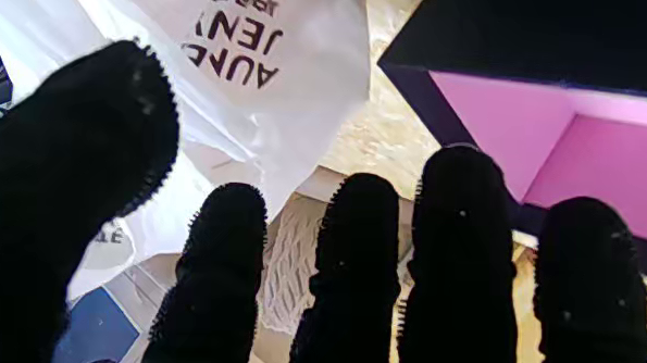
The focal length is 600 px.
<question>whether the spot at pixel (572, 249) is farther from the viewer than the spot at pixel (629, 216)
Format: JSON</question>
<answer>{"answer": false}</answer>
<question>How much distance separates the camera from the spot at pixel (287, 305) (centimetres)? A rough figure will do. Format: JSON</question>
<answer>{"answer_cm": 66}</answer>
<question>closest to cam between the spot at pixel (525, 227) and the spot at pixel (477, 254)? Format: JSON</question>
<answer>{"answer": "spot at pixel (477, 254)"}</answer>
<question>Q: distance between the spot at pixel (616, 114) and the spot at pixel (572, 249) (centimetres)? A rough figure will do. Format: JSON</question>
<answer>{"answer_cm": 21}</answer>
